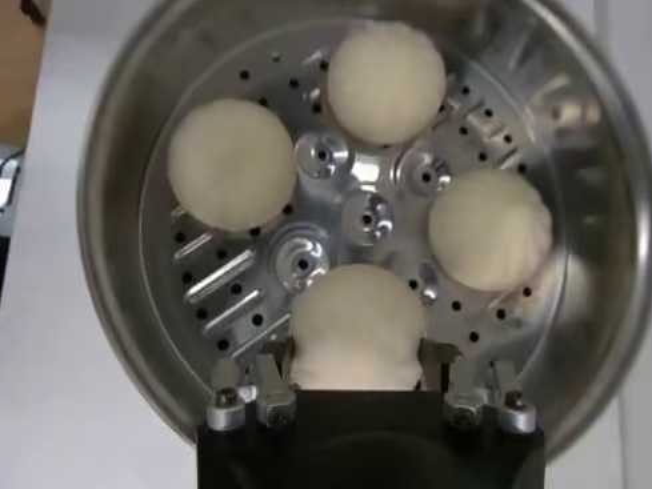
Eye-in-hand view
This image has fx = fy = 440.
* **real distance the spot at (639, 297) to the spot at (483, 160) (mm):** 127
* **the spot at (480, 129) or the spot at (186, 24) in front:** spot at (186, 24)
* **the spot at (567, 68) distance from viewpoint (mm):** 245
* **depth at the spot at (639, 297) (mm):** 220
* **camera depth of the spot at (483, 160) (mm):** 297
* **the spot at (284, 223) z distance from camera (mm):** 276
